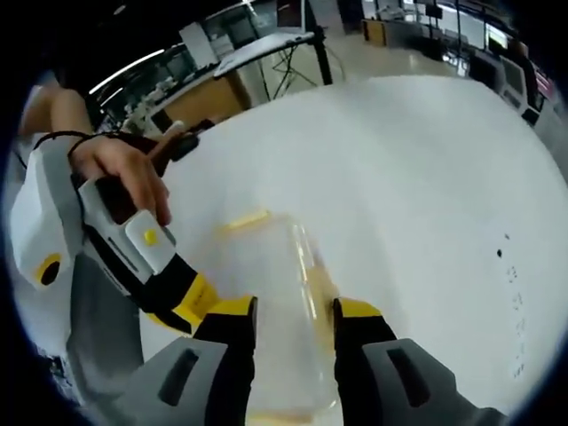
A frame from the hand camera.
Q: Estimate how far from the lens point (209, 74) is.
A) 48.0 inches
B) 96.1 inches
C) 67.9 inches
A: A)
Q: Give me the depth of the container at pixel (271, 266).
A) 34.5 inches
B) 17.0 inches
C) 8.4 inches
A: C)
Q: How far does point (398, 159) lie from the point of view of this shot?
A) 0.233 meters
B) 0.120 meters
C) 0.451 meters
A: A)
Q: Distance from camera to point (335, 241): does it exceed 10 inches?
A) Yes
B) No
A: B)
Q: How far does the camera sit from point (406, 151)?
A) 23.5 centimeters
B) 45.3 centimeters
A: A)
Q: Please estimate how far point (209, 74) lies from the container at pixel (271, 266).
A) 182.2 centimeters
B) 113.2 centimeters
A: A)
